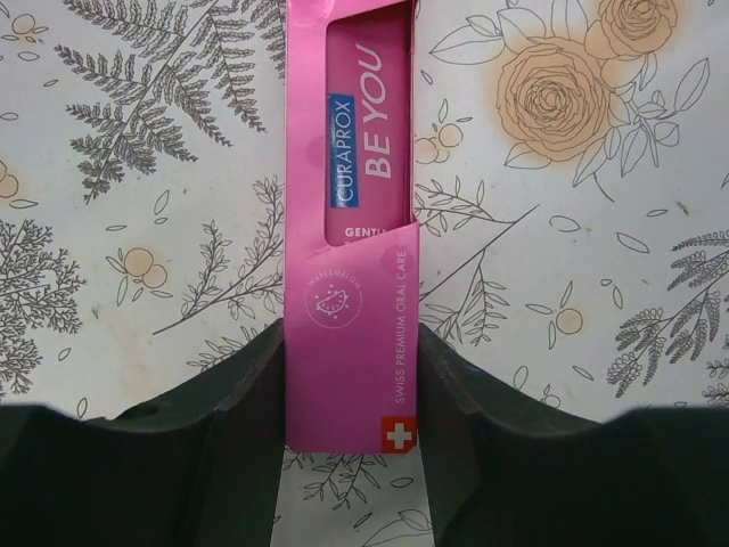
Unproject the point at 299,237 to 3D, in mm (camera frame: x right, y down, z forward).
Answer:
(-15, -11, 121)

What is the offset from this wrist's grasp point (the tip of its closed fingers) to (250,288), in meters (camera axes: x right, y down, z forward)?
(-0.035, -0.014, 0.003)

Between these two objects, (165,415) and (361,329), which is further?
(361,329)

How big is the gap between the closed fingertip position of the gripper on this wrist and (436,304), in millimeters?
31

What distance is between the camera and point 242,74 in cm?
15.2

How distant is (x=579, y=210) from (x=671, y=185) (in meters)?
0.03

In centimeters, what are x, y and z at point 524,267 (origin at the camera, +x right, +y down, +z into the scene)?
(5.8, -0.4, 15.3)

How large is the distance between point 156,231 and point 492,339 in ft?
0.40

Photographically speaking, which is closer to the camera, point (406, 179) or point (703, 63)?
point (406, 179)

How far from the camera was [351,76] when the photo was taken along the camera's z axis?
4.93 inches

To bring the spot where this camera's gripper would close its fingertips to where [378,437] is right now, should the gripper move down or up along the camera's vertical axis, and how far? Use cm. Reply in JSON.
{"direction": "down", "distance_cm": 2.5}

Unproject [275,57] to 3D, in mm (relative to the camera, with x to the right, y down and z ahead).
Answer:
(-28, -75, 152)

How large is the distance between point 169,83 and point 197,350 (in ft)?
0.30

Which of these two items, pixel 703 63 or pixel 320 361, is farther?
pixel 703 63

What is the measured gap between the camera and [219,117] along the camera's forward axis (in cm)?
15.2

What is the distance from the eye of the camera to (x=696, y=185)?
0.15 meters

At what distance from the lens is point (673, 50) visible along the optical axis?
153mm

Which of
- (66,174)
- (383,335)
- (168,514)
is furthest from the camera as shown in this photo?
(66,174)

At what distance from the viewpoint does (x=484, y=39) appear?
152 millimetres

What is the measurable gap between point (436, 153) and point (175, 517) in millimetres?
131

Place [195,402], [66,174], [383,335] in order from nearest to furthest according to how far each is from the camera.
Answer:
[195,402] < [383,335] < [66,174]

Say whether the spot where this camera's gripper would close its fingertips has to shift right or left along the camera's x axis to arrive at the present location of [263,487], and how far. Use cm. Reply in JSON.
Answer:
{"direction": "left", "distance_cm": 1.9}

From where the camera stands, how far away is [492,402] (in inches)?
3.20

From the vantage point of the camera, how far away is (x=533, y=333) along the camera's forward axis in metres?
0.15

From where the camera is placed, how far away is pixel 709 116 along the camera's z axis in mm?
153

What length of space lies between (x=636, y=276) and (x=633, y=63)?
0.07 meters

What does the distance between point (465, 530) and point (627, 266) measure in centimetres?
11.8
